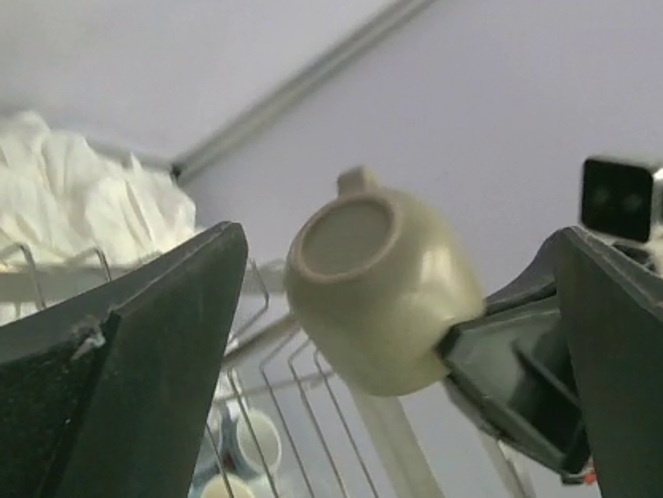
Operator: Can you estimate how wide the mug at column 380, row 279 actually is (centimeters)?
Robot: 6.1 centimeters
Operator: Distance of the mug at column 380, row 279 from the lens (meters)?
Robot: 0.197 meters
